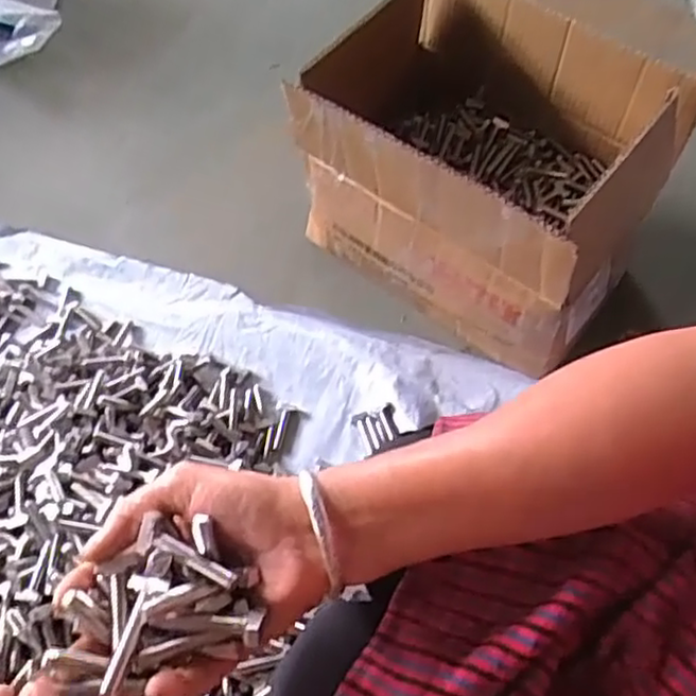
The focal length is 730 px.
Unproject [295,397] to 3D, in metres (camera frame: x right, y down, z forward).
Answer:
(-0.061, 0.057, 0.853)

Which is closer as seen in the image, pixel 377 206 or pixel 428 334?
pixel 377 206

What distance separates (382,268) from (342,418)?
18.0cm

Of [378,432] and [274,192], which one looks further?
[274,192]

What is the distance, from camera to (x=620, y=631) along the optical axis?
1.221ft

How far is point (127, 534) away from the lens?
0.353 m

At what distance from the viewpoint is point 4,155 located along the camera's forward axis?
1079 mm

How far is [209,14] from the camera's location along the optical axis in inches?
46.07

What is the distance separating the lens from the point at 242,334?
888 mm

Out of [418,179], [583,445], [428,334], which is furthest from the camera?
[428,334]

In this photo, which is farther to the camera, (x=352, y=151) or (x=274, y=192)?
(x=274, y=192)

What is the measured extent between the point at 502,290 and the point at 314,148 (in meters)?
0.246

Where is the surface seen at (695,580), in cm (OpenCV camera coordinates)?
(17.4, 11.7, 36.1)

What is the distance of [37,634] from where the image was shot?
0.667 metres

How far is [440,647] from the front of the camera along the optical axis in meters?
0.371

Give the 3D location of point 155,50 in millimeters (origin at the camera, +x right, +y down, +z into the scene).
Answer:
(-310, -481, 1197)

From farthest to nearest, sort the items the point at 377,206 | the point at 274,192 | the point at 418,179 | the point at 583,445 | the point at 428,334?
the point at 274,192 > the point at 428,334 > the point at 377,206 > the point at 418,179 > the point at 583,445

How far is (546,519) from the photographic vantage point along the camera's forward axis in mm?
351

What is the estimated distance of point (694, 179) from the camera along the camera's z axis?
0.870 m

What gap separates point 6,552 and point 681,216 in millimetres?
826

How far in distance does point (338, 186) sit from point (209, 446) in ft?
1.023

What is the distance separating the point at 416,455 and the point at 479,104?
0.619 metres

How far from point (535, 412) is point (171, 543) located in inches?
7.20
